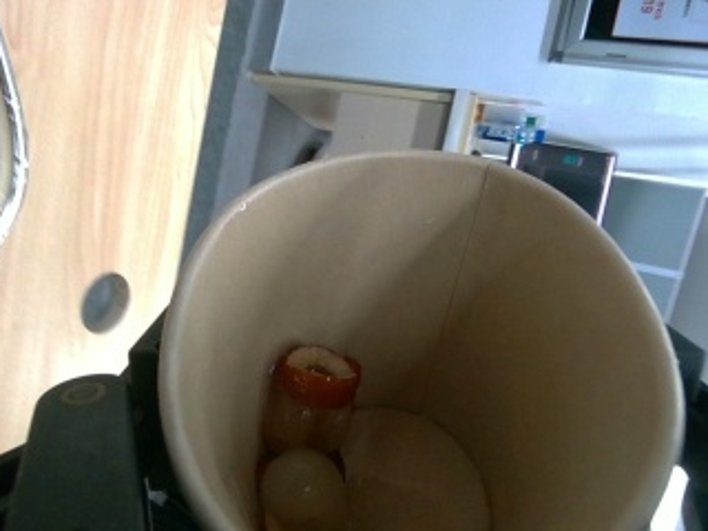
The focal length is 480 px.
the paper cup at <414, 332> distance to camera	138 mm
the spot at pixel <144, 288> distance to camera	421 mm
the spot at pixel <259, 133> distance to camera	1711 mm
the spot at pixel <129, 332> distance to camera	415 mm
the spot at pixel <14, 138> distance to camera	152 mm
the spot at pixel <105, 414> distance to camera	62 mm
